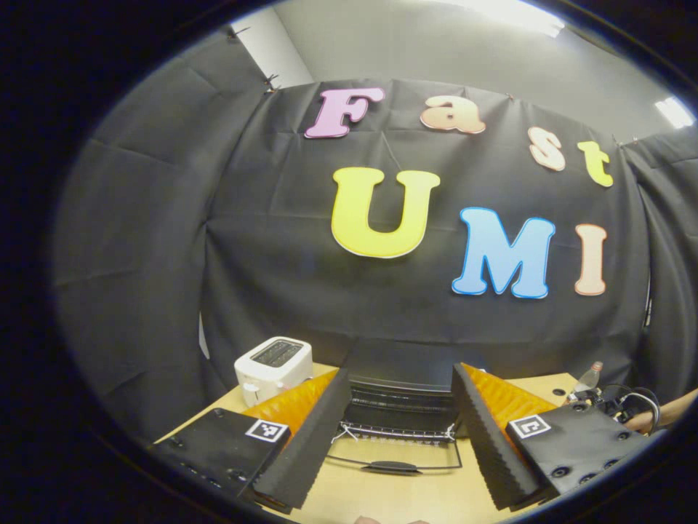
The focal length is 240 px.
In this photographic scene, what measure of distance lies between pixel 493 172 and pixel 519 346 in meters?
0.695

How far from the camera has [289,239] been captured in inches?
30.01

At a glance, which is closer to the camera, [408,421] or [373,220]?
[408,421]

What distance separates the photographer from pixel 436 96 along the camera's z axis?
67.6 cm

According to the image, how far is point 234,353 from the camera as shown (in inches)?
32.38

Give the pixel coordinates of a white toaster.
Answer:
(272, 362)

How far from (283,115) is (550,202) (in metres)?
1.158

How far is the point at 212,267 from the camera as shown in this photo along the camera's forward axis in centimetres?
79.0

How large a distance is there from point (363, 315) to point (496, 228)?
21.09 inches

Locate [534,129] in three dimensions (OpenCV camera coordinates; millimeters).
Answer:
(704, -638, 565)

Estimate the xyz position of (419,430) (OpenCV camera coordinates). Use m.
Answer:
(0.132, 0.434, 0.377)

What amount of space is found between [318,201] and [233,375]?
0.899 metres

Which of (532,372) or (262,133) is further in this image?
(262,133)

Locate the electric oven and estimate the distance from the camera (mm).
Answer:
[402, 367], 446 mm

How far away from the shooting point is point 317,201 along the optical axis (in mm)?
754

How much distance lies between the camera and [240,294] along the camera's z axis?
79.9cm

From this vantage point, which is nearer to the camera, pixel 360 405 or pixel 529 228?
pixel 360 405

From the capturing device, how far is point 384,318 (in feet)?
2.314

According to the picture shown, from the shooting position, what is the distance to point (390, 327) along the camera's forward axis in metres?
0.702
